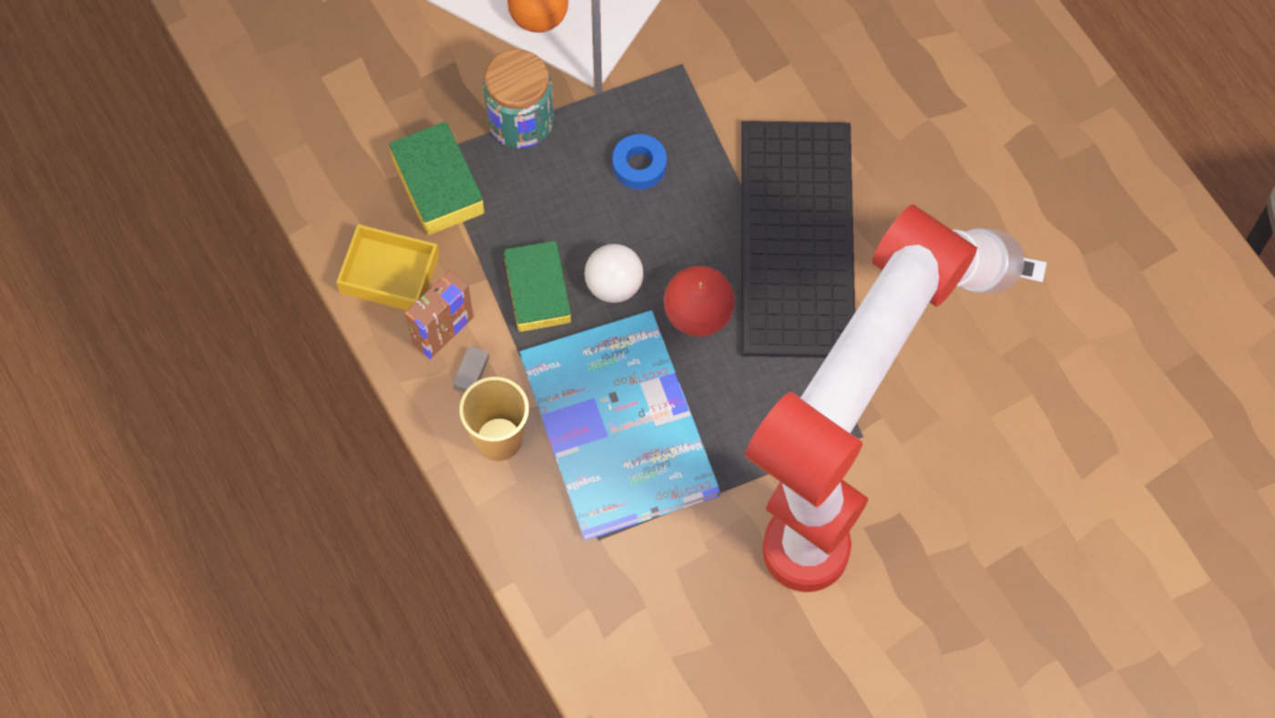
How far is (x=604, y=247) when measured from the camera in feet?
7.941

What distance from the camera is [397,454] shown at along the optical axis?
3.214 m

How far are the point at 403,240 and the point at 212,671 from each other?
92.4 centimetres

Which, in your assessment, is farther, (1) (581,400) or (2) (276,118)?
(2) (276,118)

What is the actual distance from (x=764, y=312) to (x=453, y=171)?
1.307 ft

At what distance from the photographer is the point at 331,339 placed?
328.7 centimetres

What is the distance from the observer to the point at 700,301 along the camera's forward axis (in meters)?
2.377

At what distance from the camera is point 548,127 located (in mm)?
2521

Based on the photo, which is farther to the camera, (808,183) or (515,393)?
(808,183)

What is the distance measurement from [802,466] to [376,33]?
988 millimetres

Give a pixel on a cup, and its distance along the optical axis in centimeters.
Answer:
[494, 416], 239.1 centimeters

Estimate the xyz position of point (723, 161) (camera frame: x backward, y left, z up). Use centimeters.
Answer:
(-252.7, -10.2, 23.4)

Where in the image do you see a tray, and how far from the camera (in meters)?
[387,268], 2.470 meters

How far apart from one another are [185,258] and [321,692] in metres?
0.739

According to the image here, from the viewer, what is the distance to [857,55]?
2587 millimetres

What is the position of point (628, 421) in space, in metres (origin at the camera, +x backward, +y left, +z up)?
(-2.380, 0.010, -0.070)

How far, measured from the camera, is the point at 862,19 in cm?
260.7

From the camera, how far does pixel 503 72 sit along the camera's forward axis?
2453 mm

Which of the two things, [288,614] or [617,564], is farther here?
[288,614]
